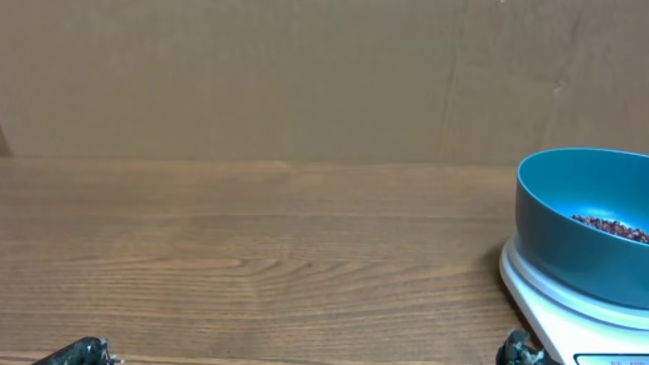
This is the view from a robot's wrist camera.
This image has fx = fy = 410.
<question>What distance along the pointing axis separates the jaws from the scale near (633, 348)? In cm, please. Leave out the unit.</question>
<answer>14.0</answer>
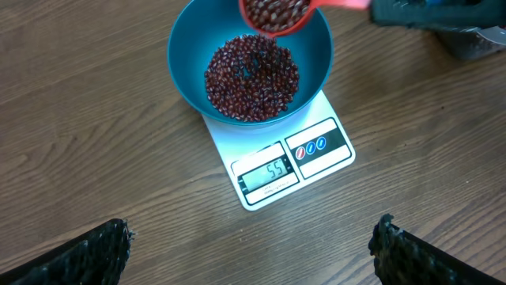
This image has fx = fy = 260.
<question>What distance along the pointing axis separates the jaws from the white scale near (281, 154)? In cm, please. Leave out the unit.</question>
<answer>20.6</answer>
